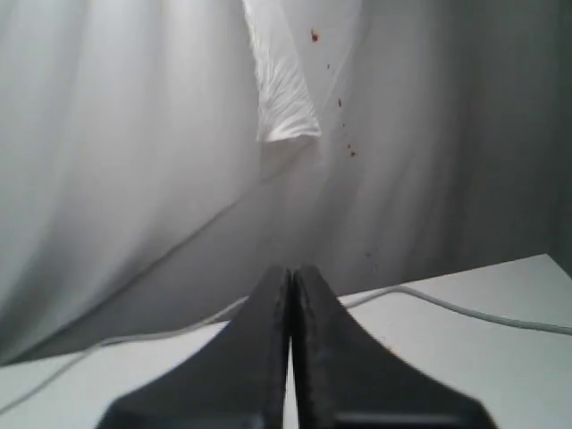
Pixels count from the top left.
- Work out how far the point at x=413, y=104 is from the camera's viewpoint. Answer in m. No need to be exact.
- About 0.85m.
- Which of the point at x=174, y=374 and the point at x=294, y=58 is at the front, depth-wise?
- The point at x=174, y=374 is closer to the camera.
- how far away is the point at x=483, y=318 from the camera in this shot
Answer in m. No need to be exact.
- 0.59m, roughly.
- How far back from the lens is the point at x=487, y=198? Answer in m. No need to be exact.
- 0.94m or so.
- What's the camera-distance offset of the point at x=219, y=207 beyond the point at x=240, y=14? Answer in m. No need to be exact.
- 0.16m.
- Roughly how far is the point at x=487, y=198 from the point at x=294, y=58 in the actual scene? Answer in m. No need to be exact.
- I'd say 0.51m.
